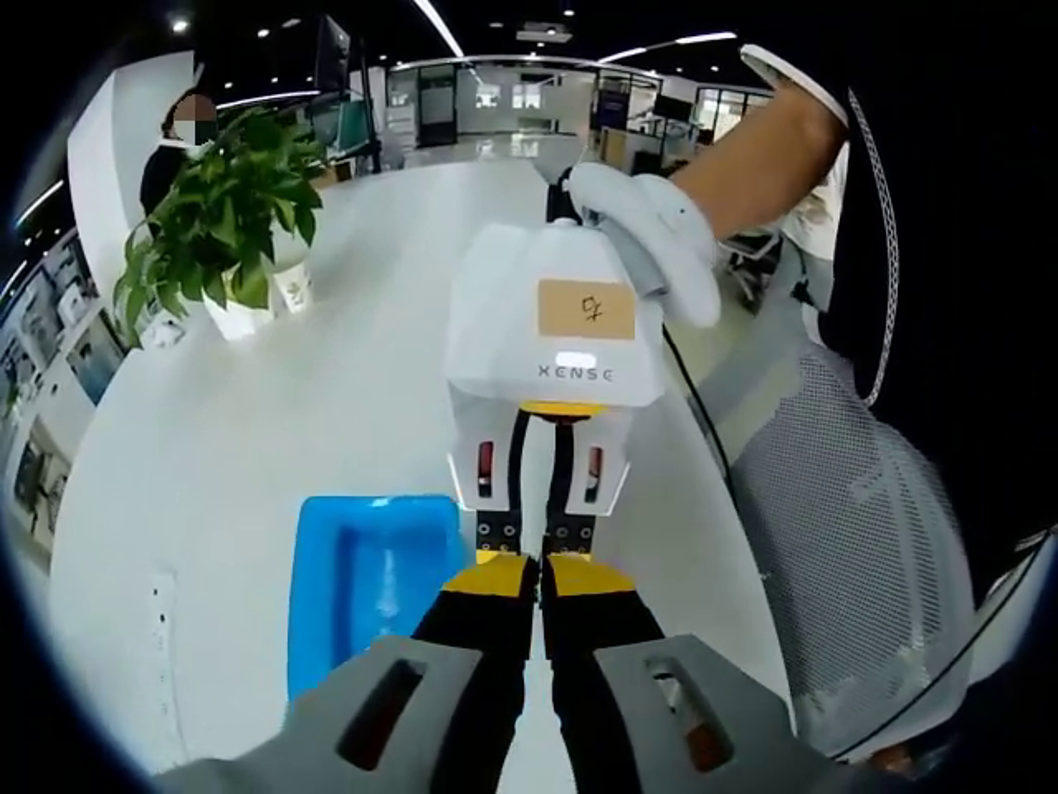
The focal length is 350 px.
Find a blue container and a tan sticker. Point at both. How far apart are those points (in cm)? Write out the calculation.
Blue container: pixel (376, 558), depth ≈ 23.5 cm
Tan sticker: pixel (589, 310), depth ≈ 8.5 cm
Difference in the image plane ≈ 20.3 cm
Depth difference = 23.5 - 8.5 = 15.0 cm
Total distance = sqrt(difference in the image plane^2 + depth difference^2) = sqrt(20.3^2 + 15.0^2) = 25.2 cm
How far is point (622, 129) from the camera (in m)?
3.806
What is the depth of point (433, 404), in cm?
34.7
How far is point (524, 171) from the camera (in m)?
1.136
